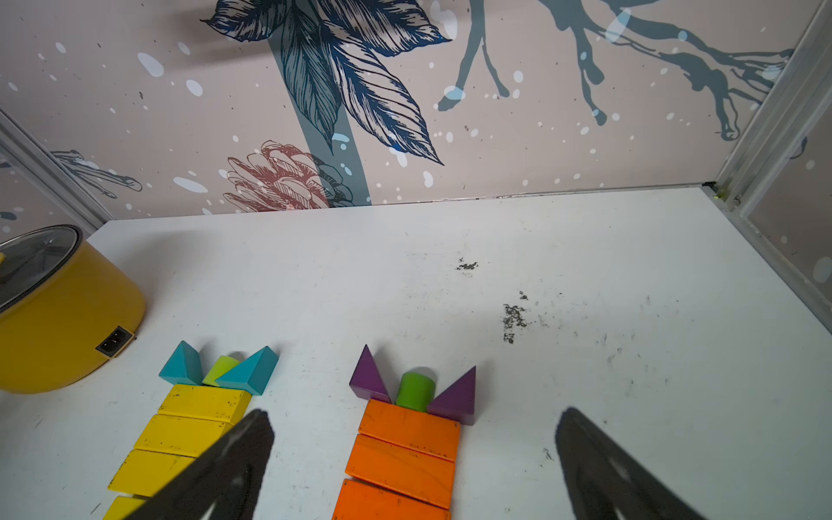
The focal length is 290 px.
### Along the approach vector, what's the offset from the TCP to the green cylinder at (415, 390)? Answer in mm. Number only.
134

